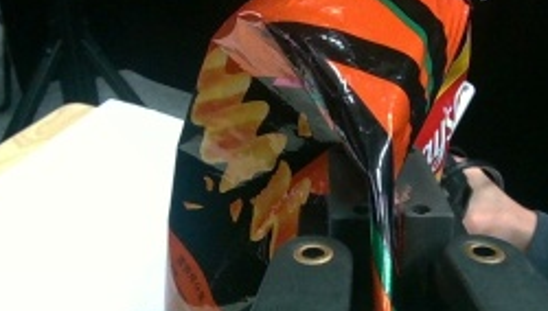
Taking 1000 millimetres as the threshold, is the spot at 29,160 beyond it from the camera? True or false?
False
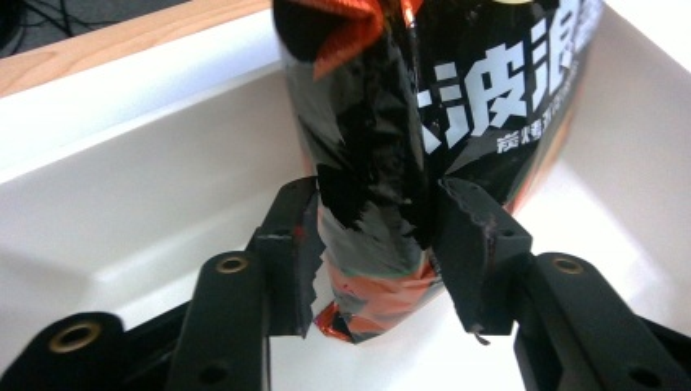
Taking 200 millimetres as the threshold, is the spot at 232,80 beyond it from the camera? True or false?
False
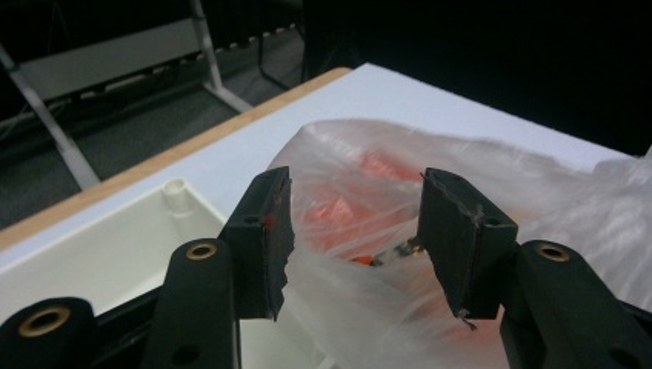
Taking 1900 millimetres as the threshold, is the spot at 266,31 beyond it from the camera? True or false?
True
